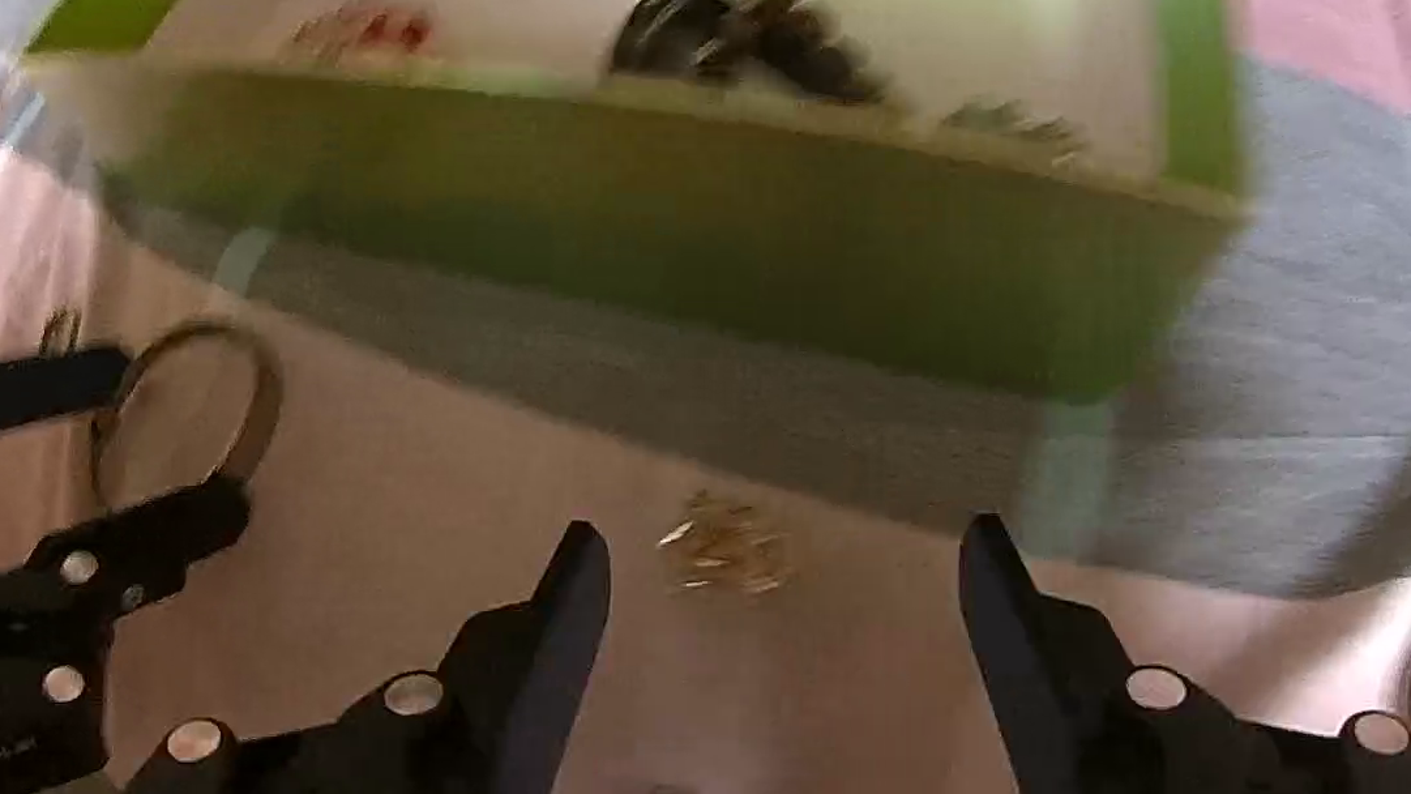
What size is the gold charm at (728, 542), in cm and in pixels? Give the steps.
Real span ~ 2.4 cm
Opposite edges: (664, 537), (788, 548)
Span in the image = sqrt((788 - 664)**2 + (548 - 537)**2) = 124 px
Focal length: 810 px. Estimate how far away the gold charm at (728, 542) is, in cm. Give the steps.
Distance from the camera = focal length * real span / span in the image = 810 * 2.4 / 124 = 15.7 cm
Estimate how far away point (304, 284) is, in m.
0.176
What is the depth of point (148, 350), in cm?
17.0
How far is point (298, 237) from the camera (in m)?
0.182
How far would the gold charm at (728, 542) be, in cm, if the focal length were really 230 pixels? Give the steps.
Distance from the camera = focal length * real span / span in the image = 230 * 2.4 / 124 = 4.5 cm
